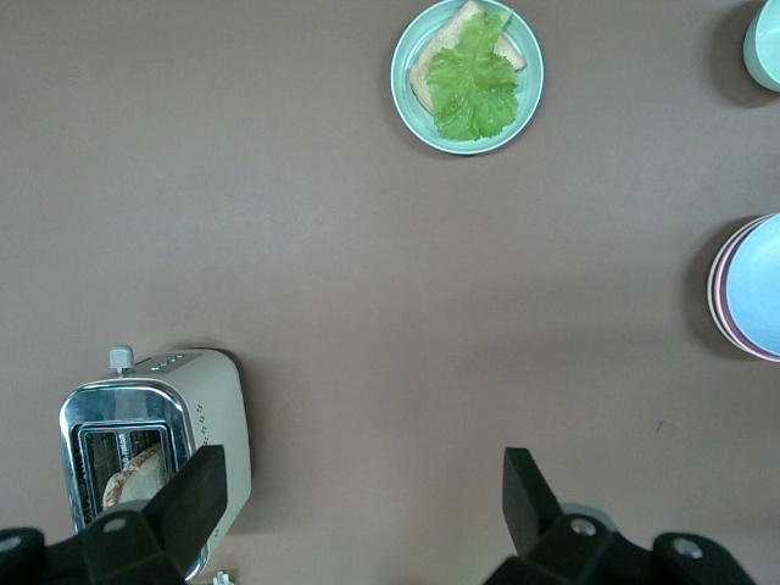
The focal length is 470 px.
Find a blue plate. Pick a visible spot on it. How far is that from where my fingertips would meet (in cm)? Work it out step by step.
Where the fingertips would meet: at (364, 476), depth ≈ 16.4 cm
Blue plate: at (758, 287), depth ≈ 62.3 cm
Ahead = object depth − fingertip depth = 62.3 − 16.4 = 45.9 cm
Right of the fingertips ≈ 49.6 cm
Down from the fingertips ≈ -7.7 cm
Distance = √(ahead² + right² + down²) = √(45.9² + 49.6² + (-7.7)²) = 68.0 cm
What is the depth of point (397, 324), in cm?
68.0
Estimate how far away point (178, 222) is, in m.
0.67
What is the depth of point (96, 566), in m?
0.09
